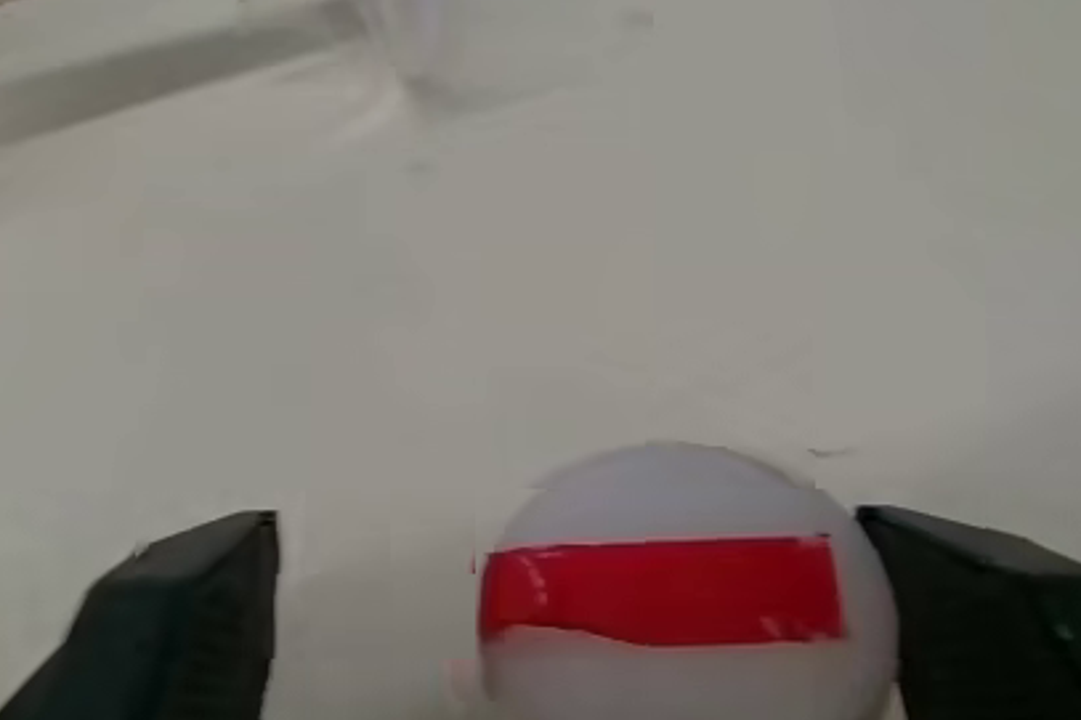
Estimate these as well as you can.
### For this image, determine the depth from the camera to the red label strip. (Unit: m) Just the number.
0.085

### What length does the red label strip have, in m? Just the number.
0.029

